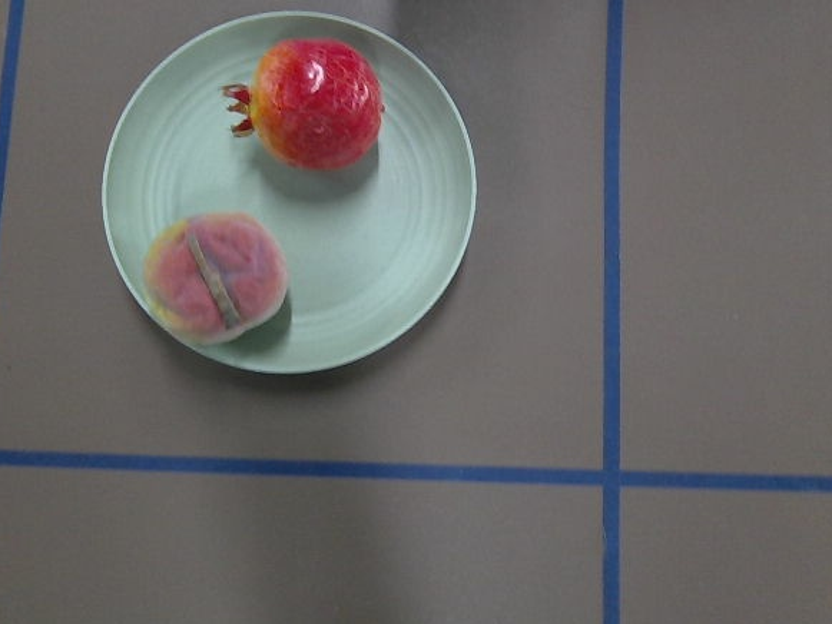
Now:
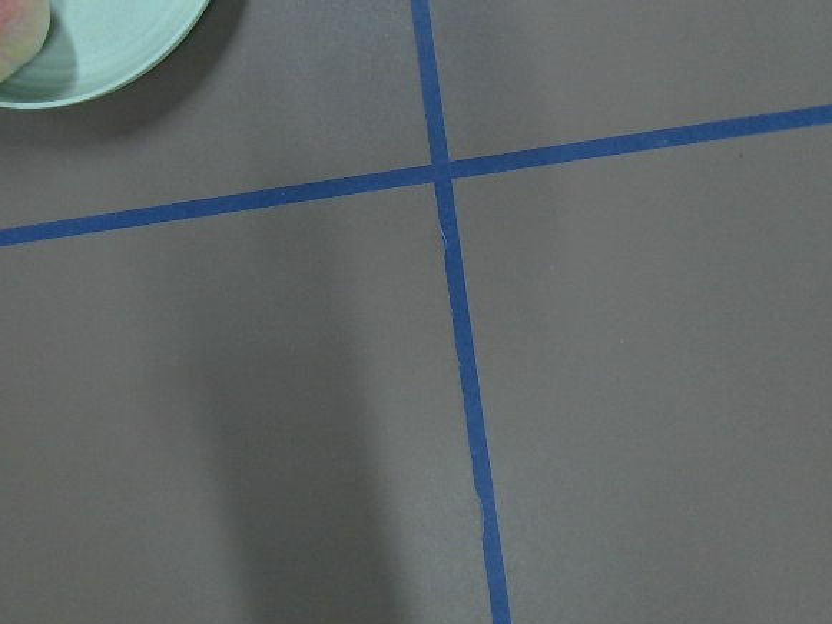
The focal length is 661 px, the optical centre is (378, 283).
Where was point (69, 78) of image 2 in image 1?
[285, 336]
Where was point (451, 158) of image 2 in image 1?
[622, 467]
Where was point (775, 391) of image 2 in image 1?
out of view
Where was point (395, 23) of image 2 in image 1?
[587, 334]
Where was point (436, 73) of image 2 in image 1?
[617, 387]
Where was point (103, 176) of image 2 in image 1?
[296, 426]
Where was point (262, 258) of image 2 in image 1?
[434, 530]
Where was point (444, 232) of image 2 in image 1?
[606, 535]
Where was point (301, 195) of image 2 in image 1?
[479, 477]
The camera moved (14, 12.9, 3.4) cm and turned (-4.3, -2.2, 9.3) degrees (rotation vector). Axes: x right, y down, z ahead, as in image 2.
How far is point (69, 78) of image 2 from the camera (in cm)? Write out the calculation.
Match in image 1: (285, 336)
Lens distortion: small
Without the rotation = (285, 336) rotated by (4.3, 2.2, -9.3) degrees = (317, 299)
Shift in x = 317 - 69 = 248 px
Pixels from centre = 317 - 378 = -61 px
Depth = (focal length * move right - pixels from centre * move ahead) / shift = (661 * 14 - (-61) * 3.4) / 248 = (9254 - (-207.4)) / 248 = 9461.4 / 248 = 38.2 cm
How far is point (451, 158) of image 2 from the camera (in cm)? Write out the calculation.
Match in image 1: (622, 467)
Lens distortion: small
Without the rotation = (622, 467) rotated by (4.3, 2.2, -9.3) degrees = (670, 374)
Shift in x = 670 - 451 = 219 px
Pixels from centre = 670 - 378 = 292 px
Depth = (focal length * move right - pixels from centre * move ahead) / shift = (661 * 14 - 292 * 3.4) / 219 = (9254 - 992.8) / 219 = 8261.2 / 219 = 37.7 cm
